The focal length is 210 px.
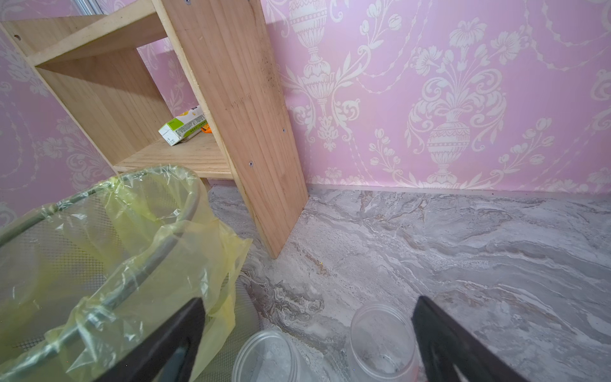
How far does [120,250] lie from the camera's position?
297mm

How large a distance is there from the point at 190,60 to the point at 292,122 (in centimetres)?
33.9

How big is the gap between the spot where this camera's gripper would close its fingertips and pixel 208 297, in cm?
11.5

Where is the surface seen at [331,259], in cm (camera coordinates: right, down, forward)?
(5.3, 13.9, 44.0)

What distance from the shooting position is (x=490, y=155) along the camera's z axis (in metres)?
0.468

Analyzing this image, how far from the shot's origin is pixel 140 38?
398 mm

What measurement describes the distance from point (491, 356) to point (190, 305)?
104 millimetres

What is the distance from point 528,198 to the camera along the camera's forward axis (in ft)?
1.473

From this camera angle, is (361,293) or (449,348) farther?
(361,293)

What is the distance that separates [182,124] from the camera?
51.7 centimetres

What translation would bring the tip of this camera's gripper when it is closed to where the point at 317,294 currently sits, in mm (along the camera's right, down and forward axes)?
(21, 132, 296)

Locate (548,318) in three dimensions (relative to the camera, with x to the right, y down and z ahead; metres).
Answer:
(0.334, 0.169, 0.295)

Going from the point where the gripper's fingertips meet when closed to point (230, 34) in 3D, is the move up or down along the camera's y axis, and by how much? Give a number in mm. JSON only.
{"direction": "up", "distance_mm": 261}

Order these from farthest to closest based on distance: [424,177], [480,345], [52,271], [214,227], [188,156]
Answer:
[424,177]
[188,156]
[52,271]
[214,227]
[480,345]

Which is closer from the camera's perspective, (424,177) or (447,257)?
(447,257)

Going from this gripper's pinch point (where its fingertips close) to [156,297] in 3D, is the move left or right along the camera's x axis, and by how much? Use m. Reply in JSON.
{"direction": "left", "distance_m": 0.104}

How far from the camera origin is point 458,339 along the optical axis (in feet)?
0.228

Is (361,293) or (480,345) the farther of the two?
(361,293)

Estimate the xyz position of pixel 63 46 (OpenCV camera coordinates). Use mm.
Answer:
(-379, -204, 333)

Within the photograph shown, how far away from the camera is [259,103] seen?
387 mm

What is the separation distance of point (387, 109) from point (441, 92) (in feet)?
0.346

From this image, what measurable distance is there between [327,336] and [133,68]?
70.6 centimetres

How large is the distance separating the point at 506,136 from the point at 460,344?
53.5 cm

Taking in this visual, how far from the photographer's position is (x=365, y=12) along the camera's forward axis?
40.0 centimetres

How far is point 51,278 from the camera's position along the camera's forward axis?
0.237 m

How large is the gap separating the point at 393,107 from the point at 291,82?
9.71 inches

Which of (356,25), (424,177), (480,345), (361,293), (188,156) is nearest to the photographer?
(480,345)
